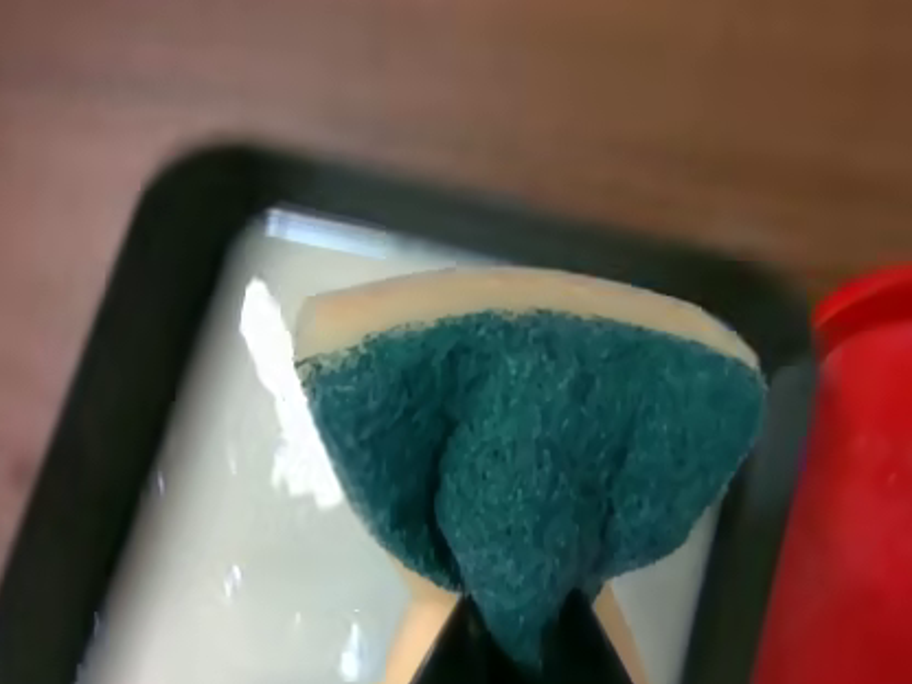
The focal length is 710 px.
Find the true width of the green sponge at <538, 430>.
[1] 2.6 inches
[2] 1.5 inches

2

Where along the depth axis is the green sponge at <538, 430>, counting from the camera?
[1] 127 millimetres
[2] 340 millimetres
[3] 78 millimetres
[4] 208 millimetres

3

